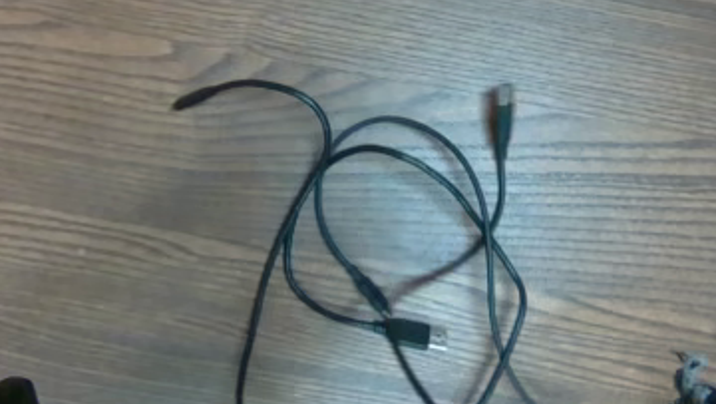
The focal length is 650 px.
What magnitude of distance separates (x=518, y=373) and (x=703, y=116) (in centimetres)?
21.7

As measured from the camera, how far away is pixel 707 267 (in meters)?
0.44

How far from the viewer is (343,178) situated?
0.43m

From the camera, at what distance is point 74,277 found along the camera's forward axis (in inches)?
16.63

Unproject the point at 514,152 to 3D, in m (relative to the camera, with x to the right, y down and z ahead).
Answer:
(0.105, -0.034, 0.436)

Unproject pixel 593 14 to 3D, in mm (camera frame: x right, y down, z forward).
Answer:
(162, -129, 439)

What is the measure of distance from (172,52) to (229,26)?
4.2 cm

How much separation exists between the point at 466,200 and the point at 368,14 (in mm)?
141

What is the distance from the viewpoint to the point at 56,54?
424mm

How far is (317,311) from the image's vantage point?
428 mm

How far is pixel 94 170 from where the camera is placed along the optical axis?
16.69 inches

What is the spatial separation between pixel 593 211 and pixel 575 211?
0.49 inches

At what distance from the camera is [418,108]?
17.07 inches

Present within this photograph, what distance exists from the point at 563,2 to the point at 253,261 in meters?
0.27

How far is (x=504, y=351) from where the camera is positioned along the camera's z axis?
43.4 centimetres

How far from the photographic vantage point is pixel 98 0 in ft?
1.40

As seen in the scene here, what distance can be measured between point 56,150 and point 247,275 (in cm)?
15.0

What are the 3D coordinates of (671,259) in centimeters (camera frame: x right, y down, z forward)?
(21.3, 3.9, 43.9)
